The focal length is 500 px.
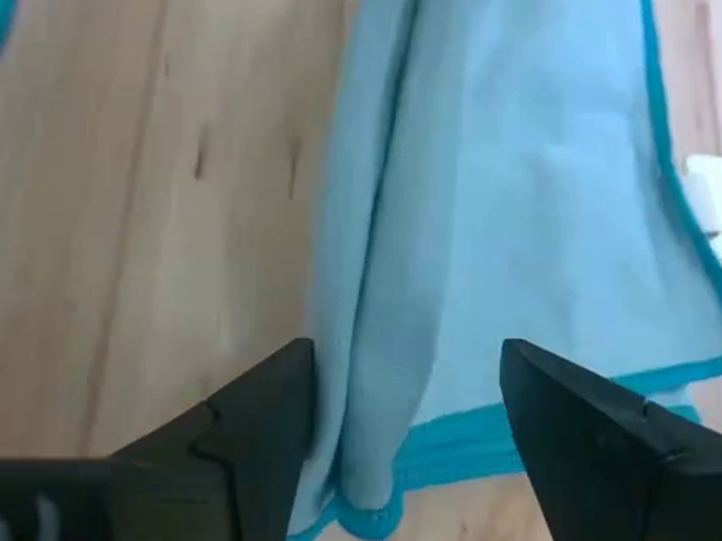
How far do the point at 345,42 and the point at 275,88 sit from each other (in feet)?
0.100

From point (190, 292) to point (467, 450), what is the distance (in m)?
0.092

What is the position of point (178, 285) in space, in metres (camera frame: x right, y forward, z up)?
(-0.049, 0.134, -0.004)

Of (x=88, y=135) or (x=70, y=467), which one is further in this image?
(x=88, y=135)

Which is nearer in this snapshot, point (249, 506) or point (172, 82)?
point (249, 506)

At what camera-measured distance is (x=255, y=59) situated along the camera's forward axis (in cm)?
15.4

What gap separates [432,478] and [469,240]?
0.243ft

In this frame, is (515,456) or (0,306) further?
(515,456)

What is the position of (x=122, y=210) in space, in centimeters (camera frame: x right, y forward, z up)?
(-6.3, 13.3, 1.6)

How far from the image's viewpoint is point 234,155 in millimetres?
146

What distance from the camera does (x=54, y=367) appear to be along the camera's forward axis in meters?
0.121

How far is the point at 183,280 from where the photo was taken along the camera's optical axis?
135 millimetres

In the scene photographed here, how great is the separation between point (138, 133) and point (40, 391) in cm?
7.1

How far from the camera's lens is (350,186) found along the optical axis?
0.129 metres

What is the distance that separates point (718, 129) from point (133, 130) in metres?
0.238

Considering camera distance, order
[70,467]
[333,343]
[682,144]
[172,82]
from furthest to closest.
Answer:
[682,144], [172,82], [333,343], [70,467]

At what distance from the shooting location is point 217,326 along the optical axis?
13.5 cm

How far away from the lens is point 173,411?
0.128 metres

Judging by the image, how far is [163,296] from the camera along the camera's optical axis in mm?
132

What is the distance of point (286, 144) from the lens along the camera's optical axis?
15.2cm

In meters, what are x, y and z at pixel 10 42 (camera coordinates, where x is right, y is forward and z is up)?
(-0.093, 0.132, 0.061)

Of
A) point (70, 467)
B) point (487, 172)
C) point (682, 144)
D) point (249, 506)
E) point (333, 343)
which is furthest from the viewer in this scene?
point (682, 144)

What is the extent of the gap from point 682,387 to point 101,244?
20.0 centimetres
